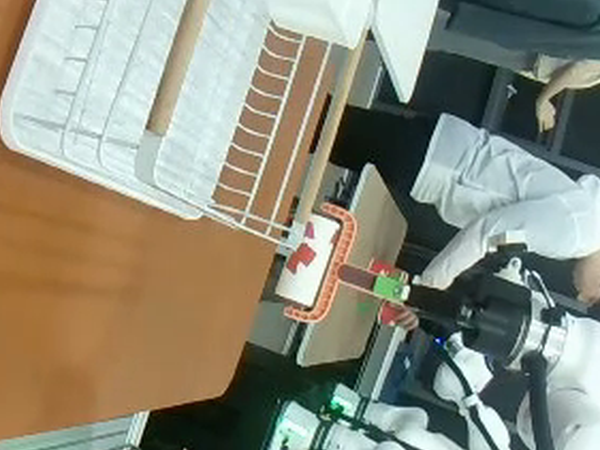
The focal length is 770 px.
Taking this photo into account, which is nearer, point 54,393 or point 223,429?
point 54,393

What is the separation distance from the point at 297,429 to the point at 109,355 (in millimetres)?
1415

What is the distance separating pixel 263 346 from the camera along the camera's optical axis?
2.237 metres

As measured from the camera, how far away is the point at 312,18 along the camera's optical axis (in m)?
0.938

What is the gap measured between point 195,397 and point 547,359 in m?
0.538

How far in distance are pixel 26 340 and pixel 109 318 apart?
15.5 centimetres

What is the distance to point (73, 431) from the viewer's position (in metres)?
0.989

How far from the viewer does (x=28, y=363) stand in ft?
2.185

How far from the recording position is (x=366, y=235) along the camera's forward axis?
217.2 cm

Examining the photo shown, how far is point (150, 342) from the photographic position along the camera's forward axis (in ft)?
3.058

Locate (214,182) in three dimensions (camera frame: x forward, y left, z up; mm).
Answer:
(961, 105, 54)

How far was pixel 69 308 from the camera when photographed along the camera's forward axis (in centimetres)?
71.3

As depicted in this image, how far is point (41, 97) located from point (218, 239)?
1.655 feet

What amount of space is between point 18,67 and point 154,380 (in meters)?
0.560

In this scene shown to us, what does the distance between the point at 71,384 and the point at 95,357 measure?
0.049 metres

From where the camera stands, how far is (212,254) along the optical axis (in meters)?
1.043

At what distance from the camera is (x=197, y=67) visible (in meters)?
0.819

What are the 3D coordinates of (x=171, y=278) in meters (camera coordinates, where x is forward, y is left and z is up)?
(0.934, 0.156, -0.065)

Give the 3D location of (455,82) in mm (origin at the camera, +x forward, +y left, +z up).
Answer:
(3523, -732, 665)
